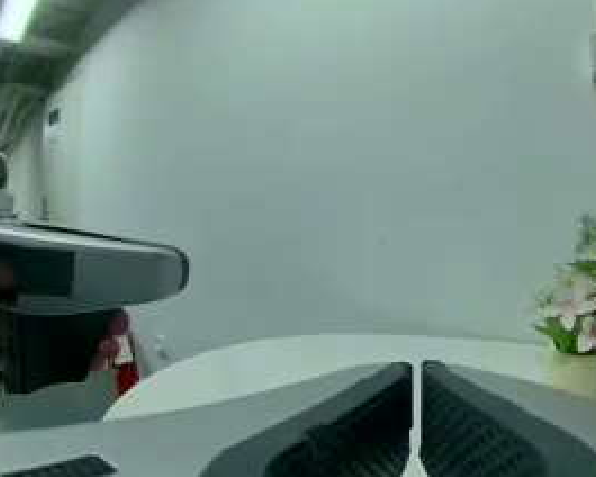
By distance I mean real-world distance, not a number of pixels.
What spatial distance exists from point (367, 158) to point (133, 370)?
1.748m

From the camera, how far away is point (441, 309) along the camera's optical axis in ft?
2.370

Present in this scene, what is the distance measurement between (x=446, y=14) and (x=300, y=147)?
527mm

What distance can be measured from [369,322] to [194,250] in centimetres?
80.0

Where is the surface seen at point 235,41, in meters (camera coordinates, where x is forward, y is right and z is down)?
(1.141, -0.260, -0.683)

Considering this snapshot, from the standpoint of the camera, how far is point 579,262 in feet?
1.362

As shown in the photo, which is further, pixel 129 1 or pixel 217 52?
pixel 129 1

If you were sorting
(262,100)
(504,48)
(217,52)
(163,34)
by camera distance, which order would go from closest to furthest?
(504,48)
(262,100)
(217,52)
(163,34)

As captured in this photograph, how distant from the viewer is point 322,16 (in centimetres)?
87.1

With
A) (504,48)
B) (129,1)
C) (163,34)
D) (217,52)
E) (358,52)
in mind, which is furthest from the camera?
(129,1)

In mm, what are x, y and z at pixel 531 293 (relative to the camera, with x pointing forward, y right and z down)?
(578, 460, 126)

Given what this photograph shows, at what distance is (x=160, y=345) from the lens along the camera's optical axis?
5.680ft

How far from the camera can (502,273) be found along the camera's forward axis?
61.8 cm

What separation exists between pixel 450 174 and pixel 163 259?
0.653 m

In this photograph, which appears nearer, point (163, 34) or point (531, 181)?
point (531, 181)

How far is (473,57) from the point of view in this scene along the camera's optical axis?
60.2 cm

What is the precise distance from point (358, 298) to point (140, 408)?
54.2 centimetres

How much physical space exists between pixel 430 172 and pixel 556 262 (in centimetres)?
33.6

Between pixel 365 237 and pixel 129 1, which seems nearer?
pixel 365 237

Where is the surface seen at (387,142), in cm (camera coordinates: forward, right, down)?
(77.2, 20.6, -22.8)

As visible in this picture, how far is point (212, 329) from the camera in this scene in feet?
4.490

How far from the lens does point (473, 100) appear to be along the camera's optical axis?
24.25 inches

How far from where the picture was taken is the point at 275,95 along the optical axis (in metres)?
1.014
